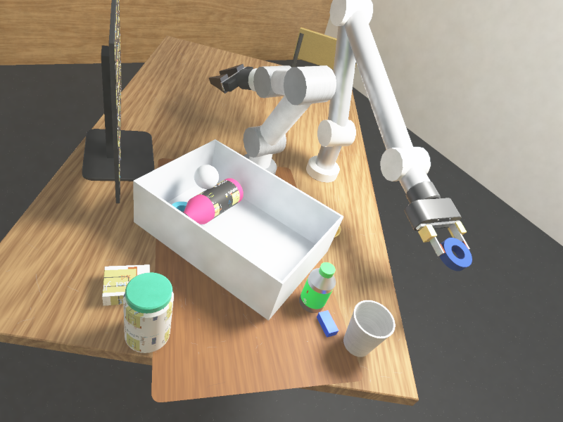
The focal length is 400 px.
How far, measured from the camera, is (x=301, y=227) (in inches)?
38.73

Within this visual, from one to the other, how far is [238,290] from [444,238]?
2223 millimetres

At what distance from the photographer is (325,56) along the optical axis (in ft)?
8.605

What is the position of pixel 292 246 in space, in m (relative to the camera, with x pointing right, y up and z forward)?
(0.026, -0.086, 0.960)

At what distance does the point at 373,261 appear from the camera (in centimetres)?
99.2

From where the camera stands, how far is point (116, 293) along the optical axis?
72.6 cm

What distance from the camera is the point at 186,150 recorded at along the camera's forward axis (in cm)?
115.1

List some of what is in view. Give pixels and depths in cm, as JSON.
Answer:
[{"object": "cup", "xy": [371, 323], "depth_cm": 79.8}, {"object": "monitor", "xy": [131, 141], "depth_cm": 110.4}, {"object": "bottle", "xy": [318, 288], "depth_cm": 78.3}]

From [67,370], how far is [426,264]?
1963 mm

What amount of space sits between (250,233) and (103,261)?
0.328m

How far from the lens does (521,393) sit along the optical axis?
6.311 ft

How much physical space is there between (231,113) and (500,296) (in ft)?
6.558

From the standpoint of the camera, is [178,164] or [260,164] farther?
[260,164]

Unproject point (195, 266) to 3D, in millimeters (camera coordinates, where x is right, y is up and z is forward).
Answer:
(-184, -119, 850)

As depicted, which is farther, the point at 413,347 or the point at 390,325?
the point at 413,347

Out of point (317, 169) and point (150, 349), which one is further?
point (317, 169)

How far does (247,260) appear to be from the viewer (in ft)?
2.435

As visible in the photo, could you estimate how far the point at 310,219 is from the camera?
0.956 m
